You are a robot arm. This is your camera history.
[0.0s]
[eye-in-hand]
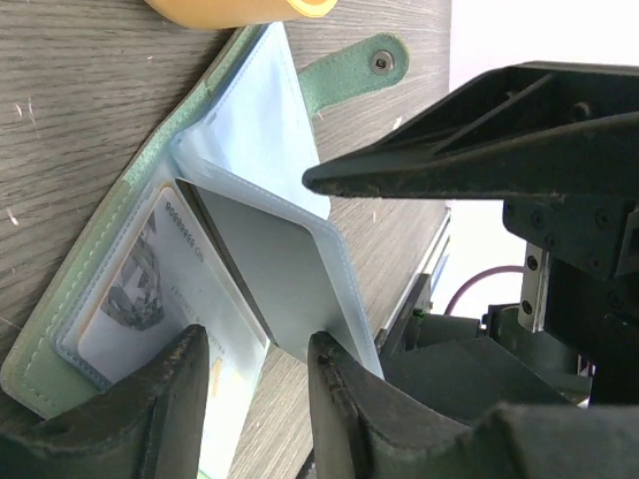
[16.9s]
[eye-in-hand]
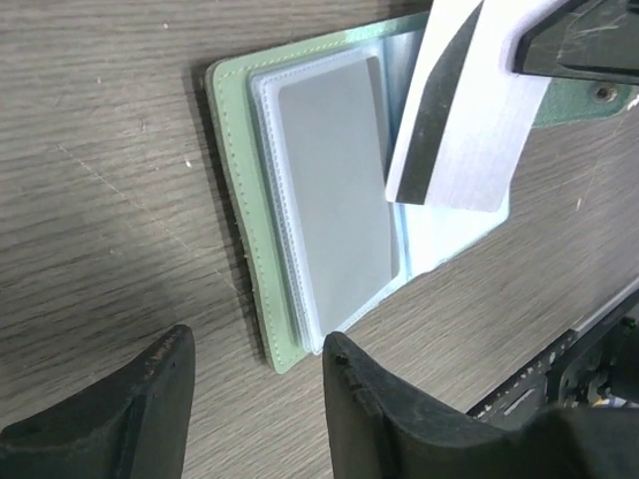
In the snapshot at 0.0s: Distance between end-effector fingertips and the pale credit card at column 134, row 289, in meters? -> It measures 0.041 m.
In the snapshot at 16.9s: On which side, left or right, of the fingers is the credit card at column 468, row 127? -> From what I can see, right.
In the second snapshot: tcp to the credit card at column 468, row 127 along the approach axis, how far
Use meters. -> 0.080 m.
